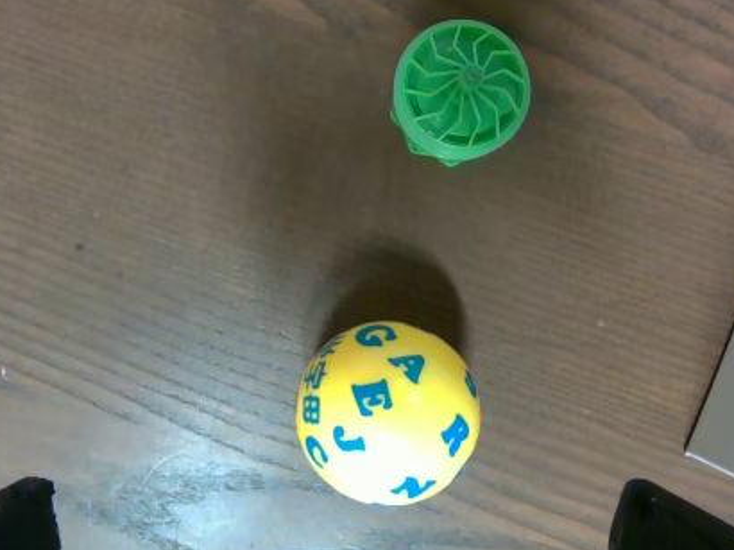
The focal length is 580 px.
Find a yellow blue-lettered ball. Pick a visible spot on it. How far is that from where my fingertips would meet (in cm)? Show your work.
Where the fingertips would meet: pixel (320, 511), depth: about 9.5 cm
Yellow blue-lettered ball: pixel (387, 420), depth: about 18.3 cm
Ahead = object depth - fingertip depth = 18.3 - 9.5 = 8.8 cm
Right of the fingertips: about 2.0 cm
Down from the fingertips: about 0.2 cm
Total distance = sqrt(ahead^2 + right^2 + down^2) = sqrt(8.8^2 + 2.0^2 + 0.2^2) = 9.0 cm
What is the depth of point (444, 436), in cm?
18.6
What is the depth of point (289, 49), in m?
0.239
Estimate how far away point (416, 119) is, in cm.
21.8
